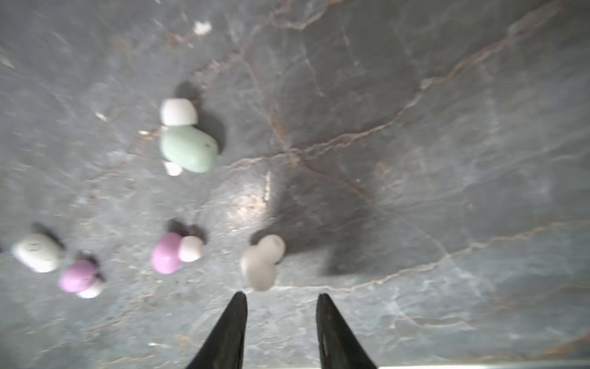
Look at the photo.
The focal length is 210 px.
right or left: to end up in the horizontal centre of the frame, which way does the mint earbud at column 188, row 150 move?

right

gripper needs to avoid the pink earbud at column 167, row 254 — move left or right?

right

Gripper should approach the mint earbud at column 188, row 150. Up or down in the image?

up

